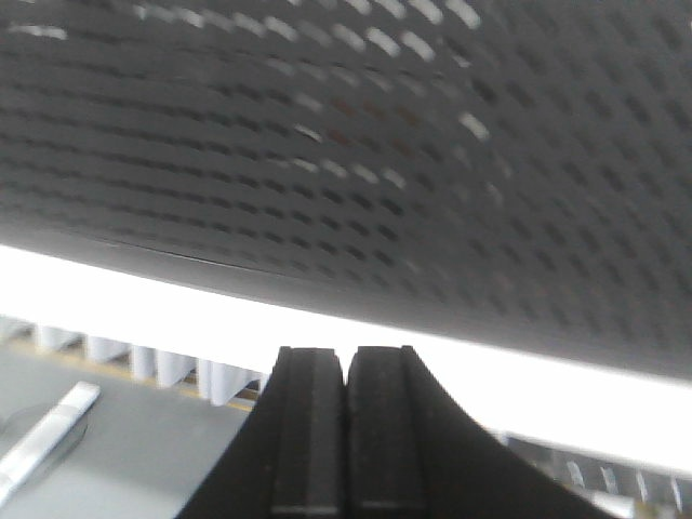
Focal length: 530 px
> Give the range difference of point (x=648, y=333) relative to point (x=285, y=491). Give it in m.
About 0.196 m further away.
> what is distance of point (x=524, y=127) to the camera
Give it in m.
Its depth is about 0.233 m.
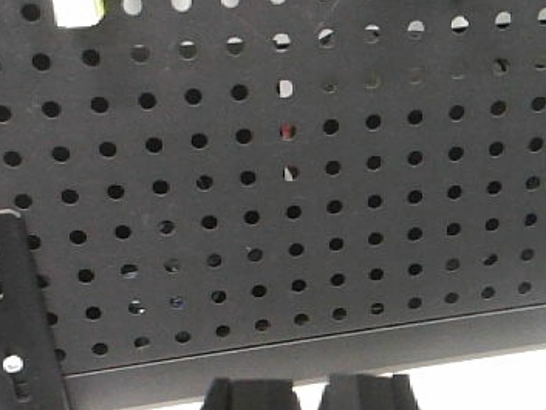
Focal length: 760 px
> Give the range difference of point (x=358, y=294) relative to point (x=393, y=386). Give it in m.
About 0.194 m further away.
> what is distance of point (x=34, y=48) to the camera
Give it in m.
Its depth is about 0.250 m.
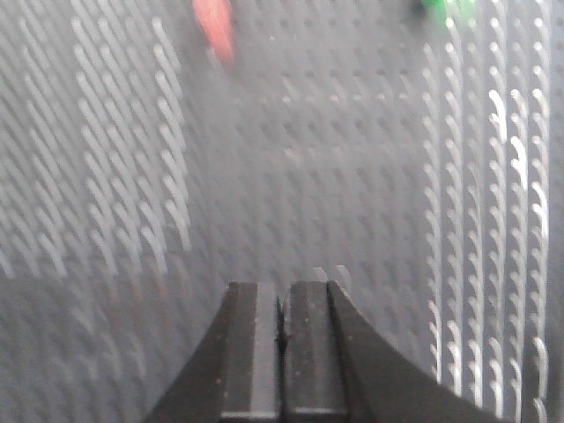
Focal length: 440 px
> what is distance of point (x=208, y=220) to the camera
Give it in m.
Its depth is about 0.295 m.
